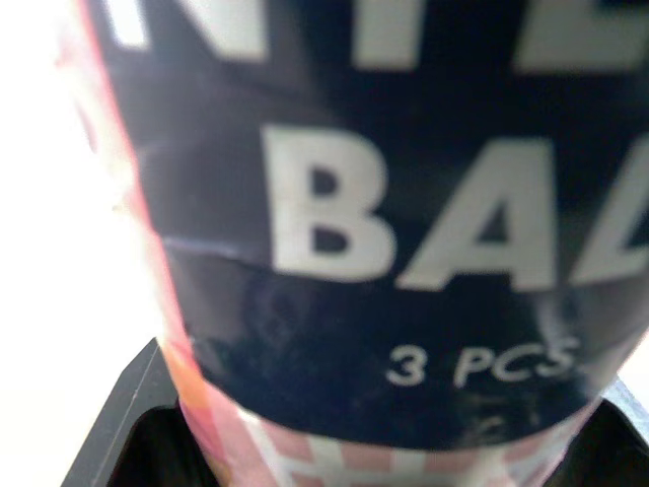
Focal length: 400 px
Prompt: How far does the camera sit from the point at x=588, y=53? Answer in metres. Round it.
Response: 0.03 metres.

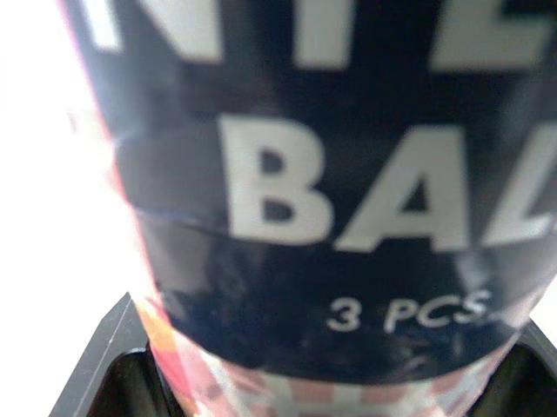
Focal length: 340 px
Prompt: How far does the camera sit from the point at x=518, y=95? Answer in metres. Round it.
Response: 0.03 metres.

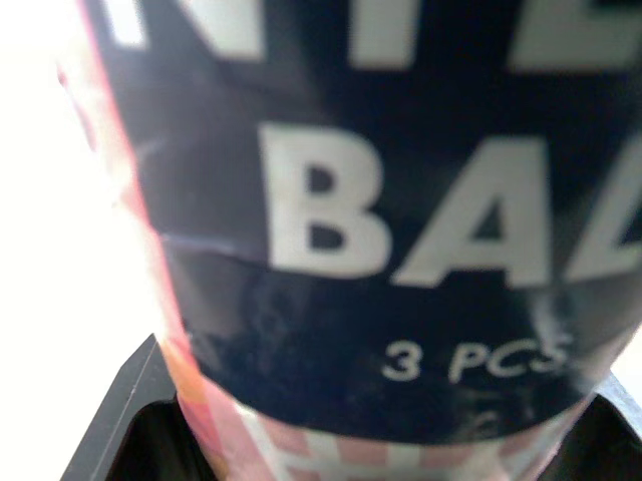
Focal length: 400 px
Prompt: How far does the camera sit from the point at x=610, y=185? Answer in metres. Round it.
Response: 0.04 metres.

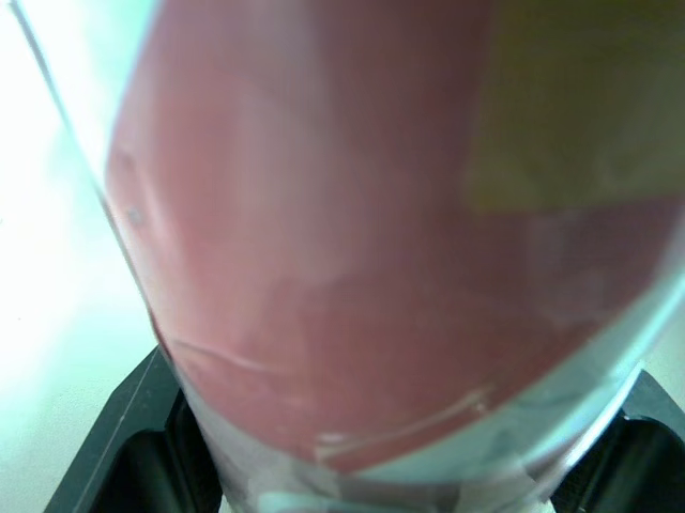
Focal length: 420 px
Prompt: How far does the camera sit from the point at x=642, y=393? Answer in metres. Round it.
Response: 0.06 metres.

